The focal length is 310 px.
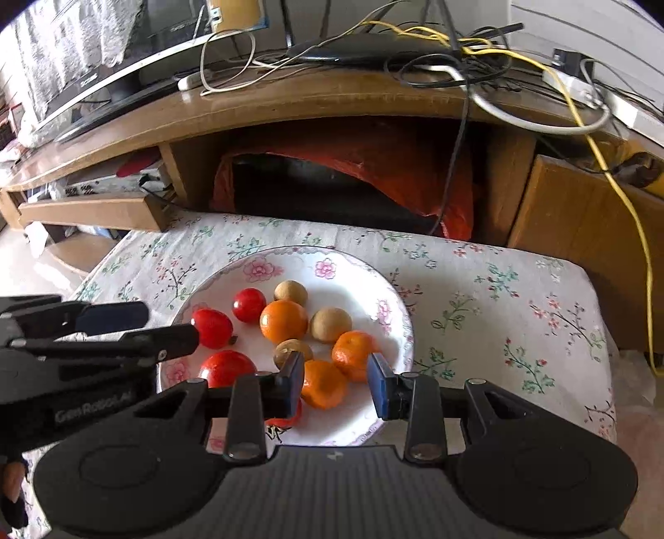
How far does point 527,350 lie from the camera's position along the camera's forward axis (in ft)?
0.678

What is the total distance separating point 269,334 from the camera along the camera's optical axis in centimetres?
21.8

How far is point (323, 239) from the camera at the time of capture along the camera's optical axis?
0.320 meters

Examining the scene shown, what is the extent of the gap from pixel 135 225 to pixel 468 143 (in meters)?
0.514

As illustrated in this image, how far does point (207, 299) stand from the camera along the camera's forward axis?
24.9 cm

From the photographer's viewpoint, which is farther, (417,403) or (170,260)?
(170,260)

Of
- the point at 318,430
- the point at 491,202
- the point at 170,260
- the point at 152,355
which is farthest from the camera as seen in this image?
the point at 491,202

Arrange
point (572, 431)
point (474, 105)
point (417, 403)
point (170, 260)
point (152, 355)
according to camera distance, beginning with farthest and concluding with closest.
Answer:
point (170, 260) > point (474, 105) > point (152, 355) > point (417, 403) > point (572, 431)

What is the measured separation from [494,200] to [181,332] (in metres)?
0.394

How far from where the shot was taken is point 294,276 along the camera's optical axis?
0.267m

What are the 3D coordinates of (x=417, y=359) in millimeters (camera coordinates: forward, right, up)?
(222, 62, -53)

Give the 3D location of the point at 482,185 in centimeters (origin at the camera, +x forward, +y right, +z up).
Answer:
(40.9, 22.1, 15.4)

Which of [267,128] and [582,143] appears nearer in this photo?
[582,143]

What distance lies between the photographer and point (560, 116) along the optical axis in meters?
0.201

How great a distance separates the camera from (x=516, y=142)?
0.277 metres

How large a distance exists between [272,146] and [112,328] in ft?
1.005

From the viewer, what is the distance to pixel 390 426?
19.3 centimetres

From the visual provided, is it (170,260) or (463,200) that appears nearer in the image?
(170,260)

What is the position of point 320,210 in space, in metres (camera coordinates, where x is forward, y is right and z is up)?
(0.391, -0.019, 0.101)

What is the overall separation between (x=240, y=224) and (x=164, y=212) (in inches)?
4.82

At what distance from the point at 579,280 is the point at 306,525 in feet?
1.043

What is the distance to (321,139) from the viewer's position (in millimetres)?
361

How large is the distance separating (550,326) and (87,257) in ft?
2.960
